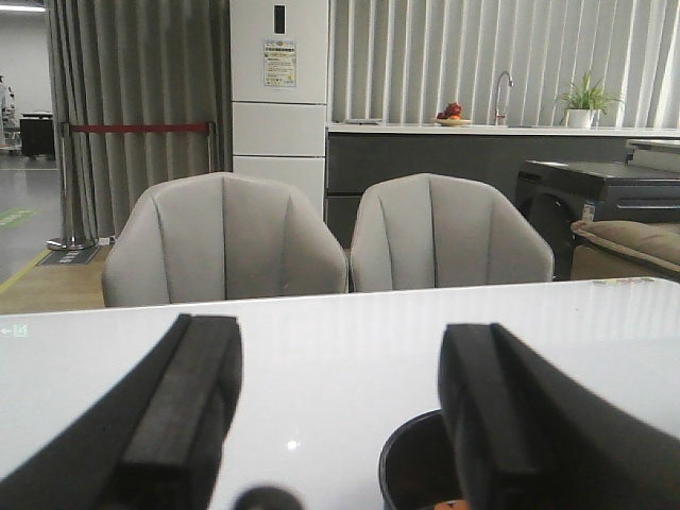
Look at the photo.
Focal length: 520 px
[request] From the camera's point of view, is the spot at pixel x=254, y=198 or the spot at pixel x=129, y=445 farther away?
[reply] spot at pixel x=254, y=198
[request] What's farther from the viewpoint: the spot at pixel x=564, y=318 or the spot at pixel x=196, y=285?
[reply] spot at pixel x=196, y=285
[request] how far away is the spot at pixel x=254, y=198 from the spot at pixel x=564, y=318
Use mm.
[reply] 674
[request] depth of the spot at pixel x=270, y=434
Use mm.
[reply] 531
